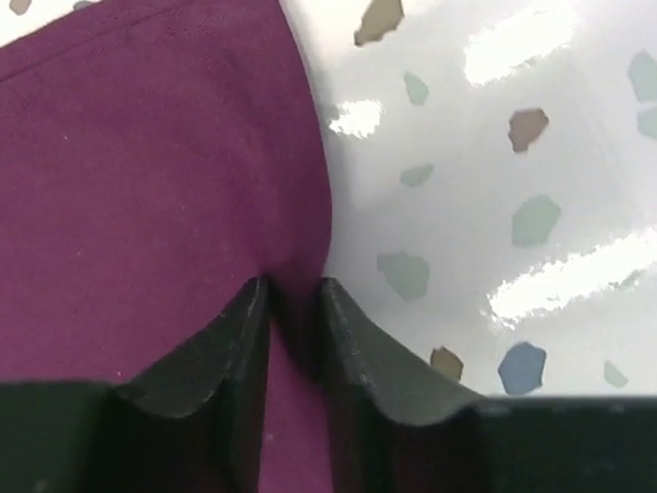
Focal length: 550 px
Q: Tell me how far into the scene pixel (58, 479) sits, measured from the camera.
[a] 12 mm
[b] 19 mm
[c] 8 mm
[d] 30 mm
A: [d] 30 mm
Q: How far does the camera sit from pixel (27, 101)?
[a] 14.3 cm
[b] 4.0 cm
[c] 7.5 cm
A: [a] 14.3 cm
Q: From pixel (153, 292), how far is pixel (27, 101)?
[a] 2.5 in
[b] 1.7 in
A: [a] 2.5 in
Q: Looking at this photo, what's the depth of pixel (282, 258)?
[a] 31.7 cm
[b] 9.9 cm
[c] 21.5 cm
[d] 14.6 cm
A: [d] 14.6 cm
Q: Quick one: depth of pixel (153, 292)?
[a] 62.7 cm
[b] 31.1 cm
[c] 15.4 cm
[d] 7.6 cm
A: [c] 15.4 cm
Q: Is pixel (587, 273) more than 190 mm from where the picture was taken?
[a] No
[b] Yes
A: [a] No
